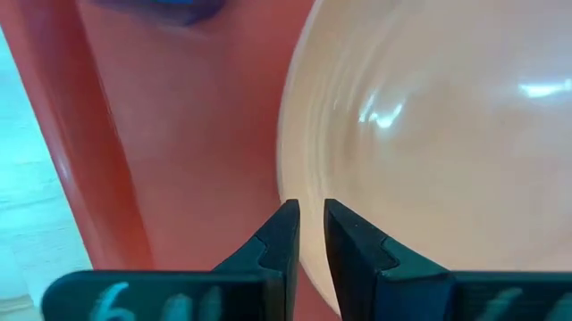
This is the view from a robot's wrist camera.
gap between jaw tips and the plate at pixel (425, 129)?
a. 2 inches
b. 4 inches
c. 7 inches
b.
